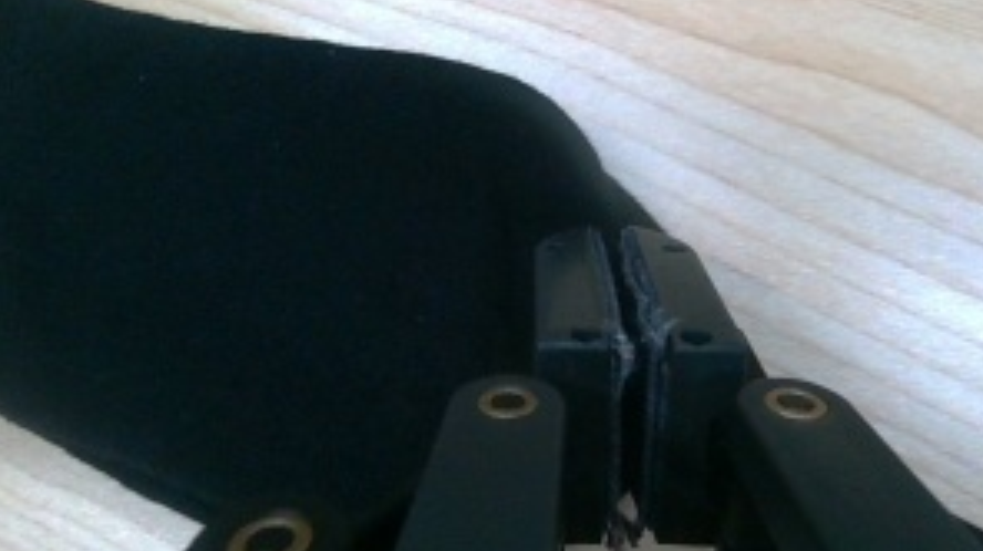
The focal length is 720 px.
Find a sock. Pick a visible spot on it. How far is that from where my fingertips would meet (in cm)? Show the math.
Where the fingertips would meet: at (594, 300), depth ≈ 11.2 cm
Sock: at (194, 227), depth ≈ 12.2 cm
Ahead = object depth − fingertip depth = 12.2 − 11.2 = 1.0 cm
Right of the fingertips ≈ -6.7 cm
Down from the fingertips ≈ -1.2 cm
Total distance = √(ahead² + right² + down²) = √(1.0² + (-6.7)² + (-1.2)²) = 6.9 cm
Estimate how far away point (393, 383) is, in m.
0.100
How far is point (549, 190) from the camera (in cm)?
10.8
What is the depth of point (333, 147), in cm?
12.3
